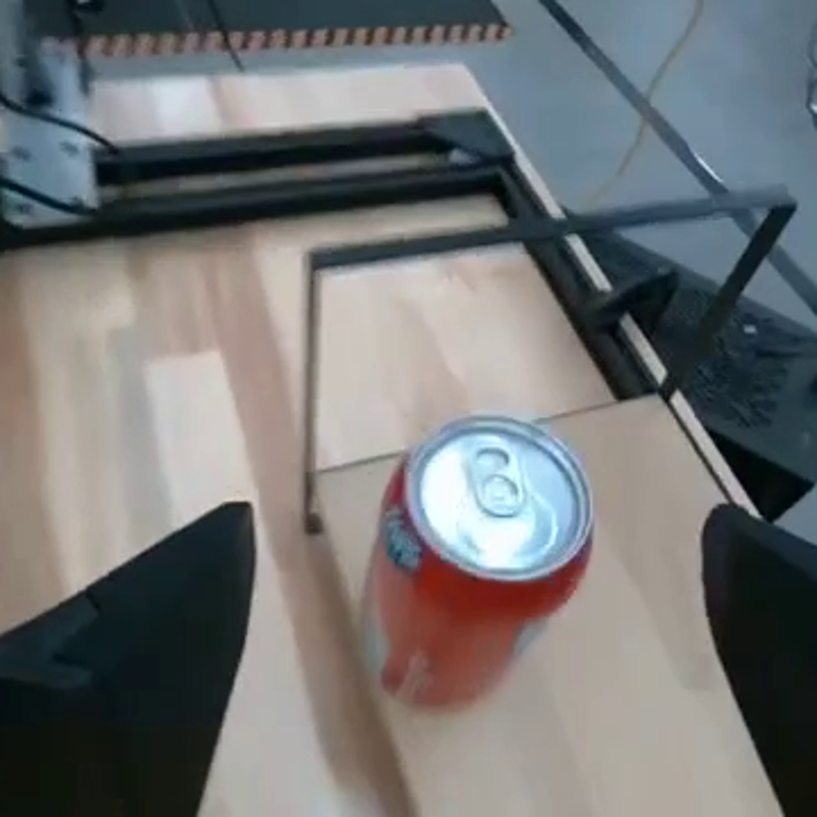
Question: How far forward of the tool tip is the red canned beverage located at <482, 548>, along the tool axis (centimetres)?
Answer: 9.4 centimetres

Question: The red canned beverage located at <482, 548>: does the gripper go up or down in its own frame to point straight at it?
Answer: down

